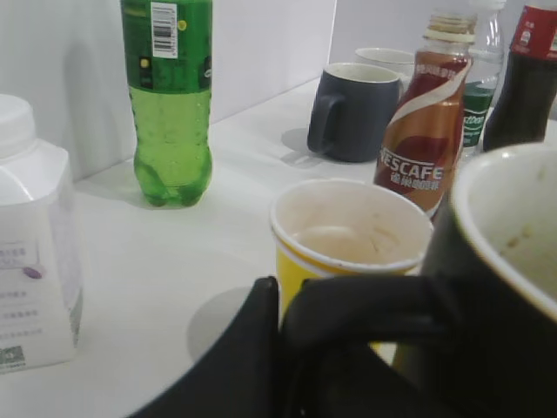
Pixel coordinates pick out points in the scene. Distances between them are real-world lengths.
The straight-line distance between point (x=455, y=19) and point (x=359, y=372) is 25.1 cm.
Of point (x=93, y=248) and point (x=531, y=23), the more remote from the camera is point (x=531, y=23).
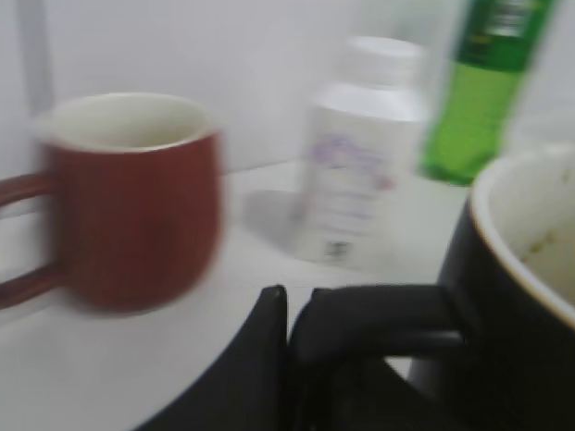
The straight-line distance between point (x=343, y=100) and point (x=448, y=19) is 25.5 cm.
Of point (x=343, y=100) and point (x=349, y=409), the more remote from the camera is point (x=343, y=100).
